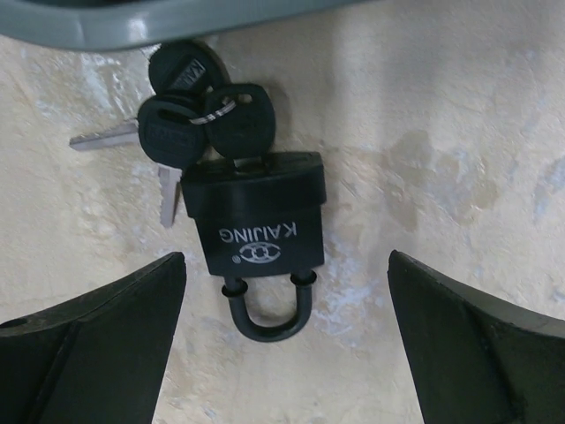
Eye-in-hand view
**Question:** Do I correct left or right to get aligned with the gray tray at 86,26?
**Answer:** It's left for the gray tray at 86,26.

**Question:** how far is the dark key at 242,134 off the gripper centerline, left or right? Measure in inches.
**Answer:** Looks like 0.6 inches left.

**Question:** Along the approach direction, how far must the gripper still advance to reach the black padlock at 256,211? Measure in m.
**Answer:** 0.006 metres.

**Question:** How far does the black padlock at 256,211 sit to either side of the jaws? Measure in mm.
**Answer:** Just about 11 millimetres left.

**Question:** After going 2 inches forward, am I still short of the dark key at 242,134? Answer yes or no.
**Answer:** No

